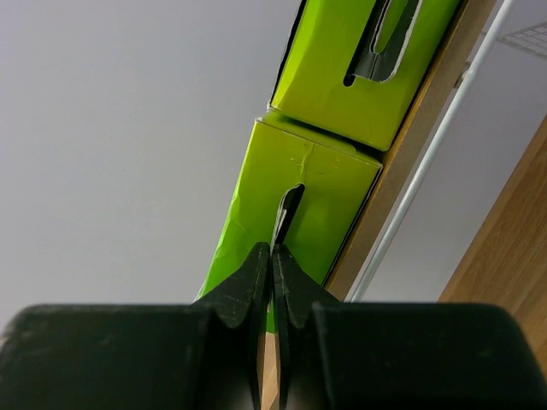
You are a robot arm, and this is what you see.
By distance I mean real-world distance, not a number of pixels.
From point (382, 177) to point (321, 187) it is 0.025 m.
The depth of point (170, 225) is 0.422 m.
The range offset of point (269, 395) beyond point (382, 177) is 0.060 m.
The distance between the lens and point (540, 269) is 0.242 m.
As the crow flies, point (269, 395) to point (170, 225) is 0.273 m.
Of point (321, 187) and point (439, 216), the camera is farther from point (439, 216).
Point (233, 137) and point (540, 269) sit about 0.301 m from each other.
